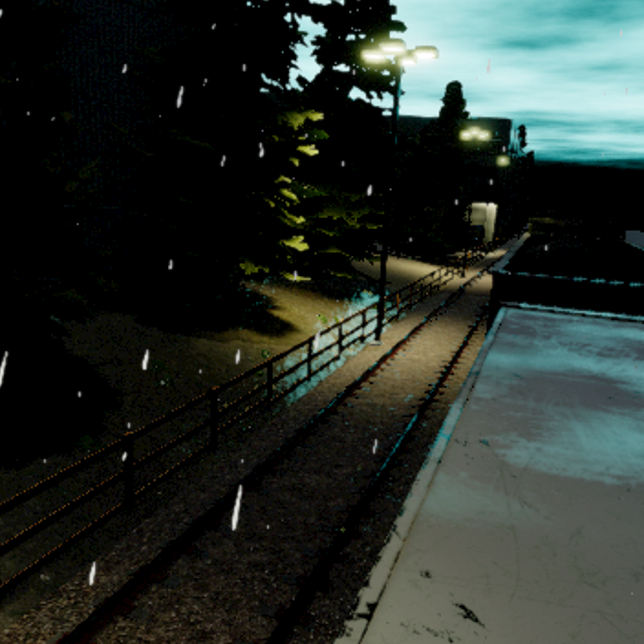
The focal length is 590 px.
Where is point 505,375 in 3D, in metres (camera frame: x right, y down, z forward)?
(1.24, 0.37, 3.86)

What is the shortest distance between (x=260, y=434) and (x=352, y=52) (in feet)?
63.7

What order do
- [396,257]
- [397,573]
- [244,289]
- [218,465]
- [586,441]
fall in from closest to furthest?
[397,573] → [586,441] → [218,465] → [244,289] → [396,257]

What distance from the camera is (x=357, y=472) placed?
1121 cm

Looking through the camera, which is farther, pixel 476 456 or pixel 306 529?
pixel 306 529

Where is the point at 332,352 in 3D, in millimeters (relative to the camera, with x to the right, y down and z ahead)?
(382, 1063, 19680)

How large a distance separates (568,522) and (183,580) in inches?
276

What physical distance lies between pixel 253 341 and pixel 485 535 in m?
16.5

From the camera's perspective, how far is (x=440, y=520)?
80.9 inches

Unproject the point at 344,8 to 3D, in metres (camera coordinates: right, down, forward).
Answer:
(1.03, -13.20, 25.29)

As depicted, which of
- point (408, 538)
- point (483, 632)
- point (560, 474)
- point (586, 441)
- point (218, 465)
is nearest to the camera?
point (483, 632)

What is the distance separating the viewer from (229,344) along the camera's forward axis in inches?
688

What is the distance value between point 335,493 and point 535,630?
9166 millimetres

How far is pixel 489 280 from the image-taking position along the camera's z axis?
133ft

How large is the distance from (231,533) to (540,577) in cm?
797

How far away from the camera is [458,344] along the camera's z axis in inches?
854

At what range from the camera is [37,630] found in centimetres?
700

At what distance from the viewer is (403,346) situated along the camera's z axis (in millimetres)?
21005

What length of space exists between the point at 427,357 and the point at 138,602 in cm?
1387

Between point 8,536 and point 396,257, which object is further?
point 396,257

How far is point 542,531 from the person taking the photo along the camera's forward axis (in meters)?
2.01

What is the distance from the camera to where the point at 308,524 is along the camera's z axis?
9380 millimetres

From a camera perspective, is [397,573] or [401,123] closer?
[397,573]
